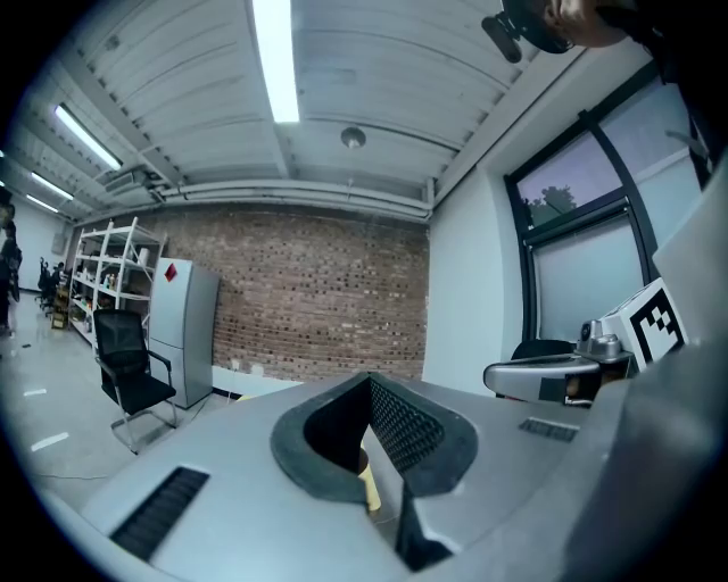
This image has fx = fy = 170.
Hey, which is nearer the camera, the spot at (238,330) or the spot at (309,146)?
Answer: the spot at (309,146)
how far between the spot at (509,280) and the spot at (482,329)
Round it.
Answer: roughly 0.4 m
Depth reading at the spot at (482,329)? Round it.
Answer: roughly 1.2 m
Estimate depth: the spot at (284,225). Round it.
Answer: roughly 1.9 m
The spot at (383,139) nearer to the lens than the spot at (427,341)?
Answer: yes
How far off is the spot at (509,280) from whoever took this picture? Round it.
Answer: roughly 1.0 m
